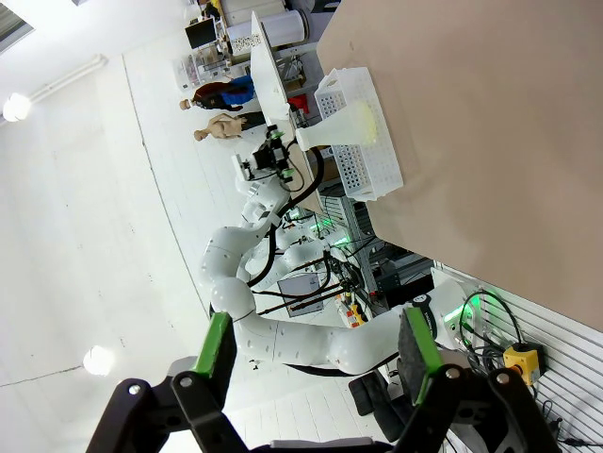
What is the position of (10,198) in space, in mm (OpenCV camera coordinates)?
(-4128, -484, 3508)

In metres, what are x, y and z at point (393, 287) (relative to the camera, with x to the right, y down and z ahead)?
(0.540, 0.328, 2.015)

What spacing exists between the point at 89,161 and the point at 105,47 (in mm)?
1585

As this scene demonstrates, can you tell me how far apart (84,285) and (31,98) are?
2812 millimetres

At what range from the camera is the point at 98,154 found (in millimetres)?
3900

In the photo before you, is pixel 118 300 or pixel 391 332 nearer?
pixel 391 332

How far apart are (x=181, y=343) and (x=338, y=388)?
2.320m

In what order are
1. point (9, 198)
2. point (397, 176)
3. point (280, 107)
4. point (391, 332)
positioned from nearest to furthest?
point (397, 176), point (391, 332), point (280, 107), point (9, 198)

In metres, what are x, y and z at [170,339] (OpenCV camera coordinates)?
(-1.876, 1.479, 4.375)

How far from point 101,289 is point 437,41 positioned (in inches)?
189.08

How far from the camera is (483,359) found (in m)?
0.766

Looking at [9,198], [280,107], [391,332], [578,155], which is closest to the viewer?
[578,155]

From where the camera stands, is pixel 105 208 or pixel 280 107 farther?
pixel 105 208

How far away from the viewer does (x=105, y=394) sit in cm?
409.2

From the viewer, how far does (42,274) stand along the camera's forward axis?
12.313 feet

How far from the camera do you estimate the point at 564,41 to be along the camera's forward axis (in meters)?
0.218

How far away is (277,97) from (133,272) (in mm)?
3461

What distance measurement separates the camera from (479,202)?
469mm

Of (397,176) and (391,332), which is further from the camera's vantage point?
(391,332)

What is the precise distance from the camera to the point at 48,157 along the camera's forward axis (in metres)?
3.673

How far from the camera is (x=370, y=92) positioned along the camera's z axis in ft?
2.174

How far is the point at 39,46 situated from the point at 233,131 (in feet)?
9.986

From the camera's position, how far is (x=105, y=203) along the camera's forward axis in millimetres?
3995
